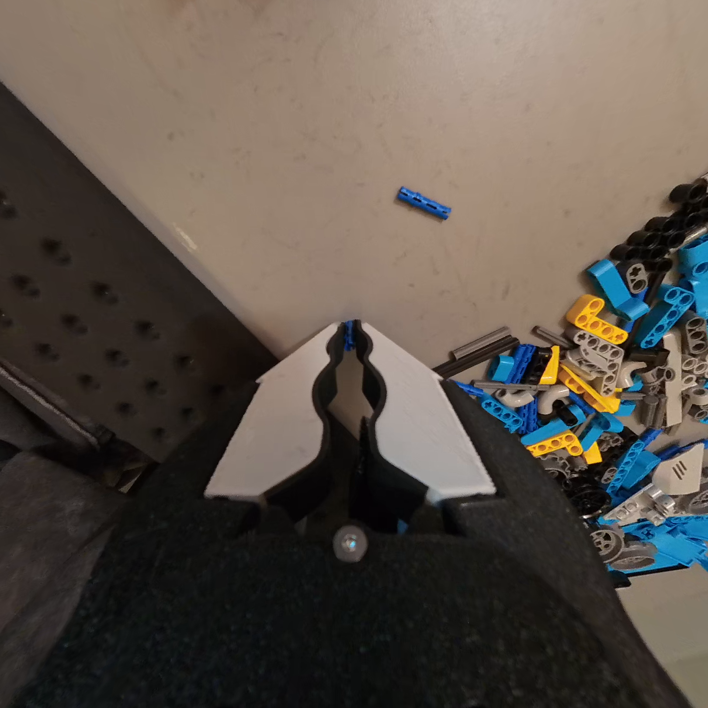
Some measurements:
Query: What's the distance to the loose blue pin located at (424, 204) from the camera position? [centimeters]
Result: 12.7
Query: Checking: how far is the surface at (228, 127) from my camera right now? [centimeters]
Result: 11.8
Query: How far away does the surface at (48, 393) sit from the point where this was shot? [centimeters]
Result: 20.6
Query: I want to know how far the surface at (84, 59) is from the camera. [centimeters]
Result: 10.8
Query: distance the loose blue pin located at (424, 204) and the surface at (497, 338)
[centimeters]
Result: 7.9
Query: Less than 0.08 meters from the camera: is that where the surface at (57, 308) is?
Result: No.
